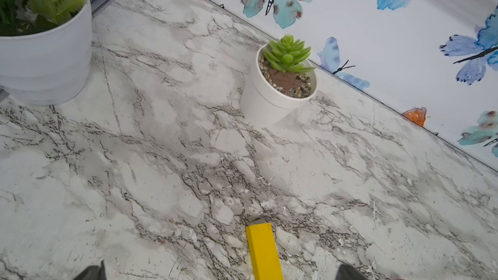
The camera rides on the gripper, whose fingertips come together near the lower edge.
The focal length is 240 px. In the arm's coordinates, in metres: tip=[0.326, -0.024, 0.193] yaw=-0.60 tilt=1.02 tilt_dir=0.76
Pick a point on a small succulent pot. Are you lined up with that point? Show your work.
Small succulent pot: at (266, 105)
Where the gripper would land if lowered straight down: (159, 279)
Gap right in the picture ≈ 0.114 m
Gap up in the picture ≈ 0.192 m
Picture right, in the arm's axes = (cos(yaw), sin(yaw)) = (cos(-0.60), sin(-0.60)) = (0.825, -0.565)
Picture up, in the arm's axes = (-sin(yaw), cos(yaw)) = (0.565, 0.825)
Move = gap right × picture right + gap up × picture up = 0.114 × (0.825, -0.565) + 0.192 × (0.565, 0.825) = (0.203, 0.094) m
Target = tip + move = (0.326, -0.024) + (0.203, 0.094) = (0.529, 0.070) m
Length of the move = √(0.203² + 0.094²) = 0.224 m
Lined up (within 0.02 m)? 0.224 ≥ 0.02, so no
